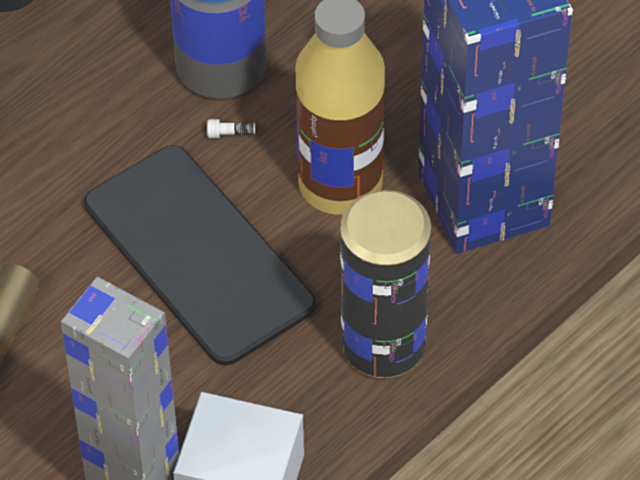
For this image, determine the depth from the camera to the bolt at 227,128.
1.83 meters, roughly.
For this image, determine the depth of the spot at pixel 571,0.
1.90 meters, roughly.
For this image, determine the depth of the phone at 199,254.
1.78 meters, roughly.
